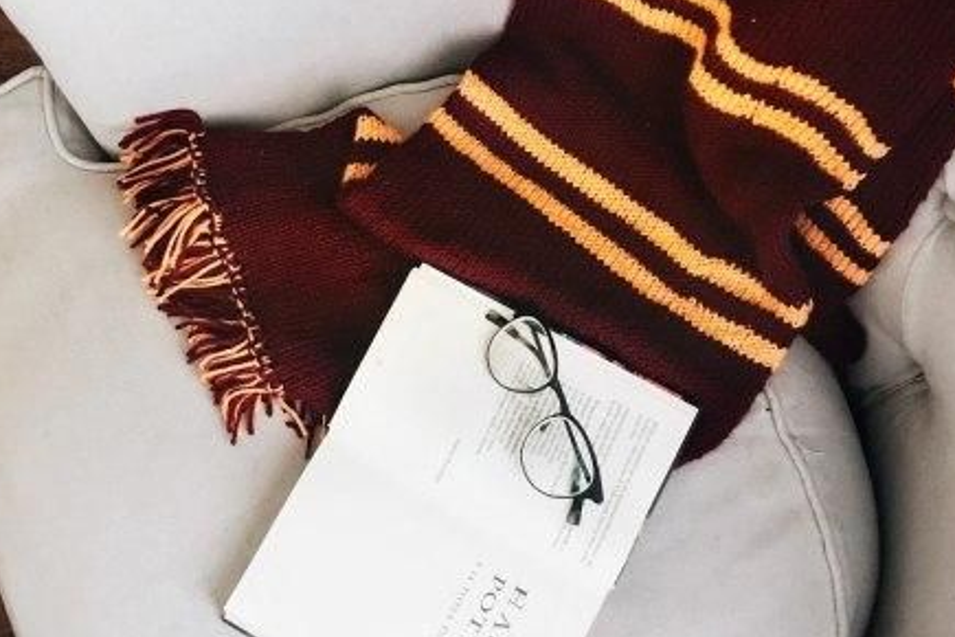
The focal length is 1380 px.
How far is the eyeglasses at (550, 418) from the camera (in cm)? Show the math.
Edge pixels: (504, 310), (576, 526)
Physical span ≈ 13.2 cm
Span in the image = √((576 - 504)² + (526 - 310)²) = 228 px
Distance from the camera = focal length · physical span / span in the image = 1380 · 13.2 / 228 = 79.9 cm
